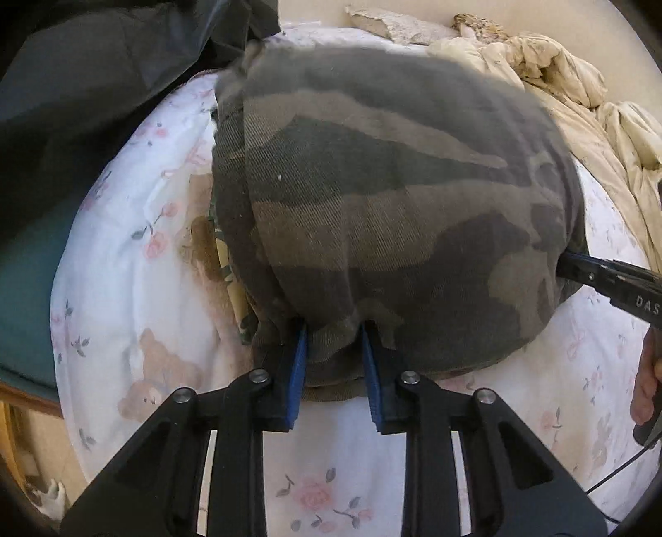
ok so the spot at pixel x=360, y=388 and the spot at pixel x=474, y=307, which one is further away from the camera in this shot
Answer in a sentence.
The spot at pixel x=360, y=388 is farther.
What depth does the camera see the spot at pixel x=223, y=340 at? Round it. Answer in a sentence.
The camera is 13 centimetres from the spot at pixel x=223, y=340.
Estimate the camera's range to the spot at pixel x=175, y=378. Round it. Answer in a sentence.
The depth is 11 centimetres.
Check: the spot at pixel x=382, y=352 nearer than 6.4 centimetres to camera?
No
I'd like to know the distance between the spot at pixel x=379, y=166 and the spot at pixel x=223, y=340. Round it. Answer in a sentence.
It's about 12 centimetres.
